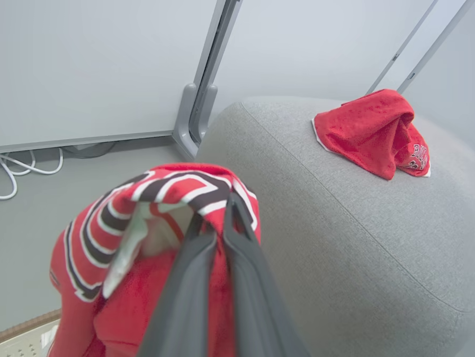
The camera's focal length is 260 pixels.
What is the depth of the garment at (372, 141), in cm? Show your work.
Actual size ≈ 13.5 cm
Opposite edges: (356, 99), (386, 179)
Size in pixels = √((386 - 356)² + (179 - 99)²) = 85 px
Depth = focal length · actual size / size in pixels = 260 · 13.5 / 85 = 41.3 cm
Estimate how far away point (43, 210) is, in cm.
56.3
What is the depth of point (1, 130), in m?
0.528
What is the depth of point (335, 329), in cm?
36.5
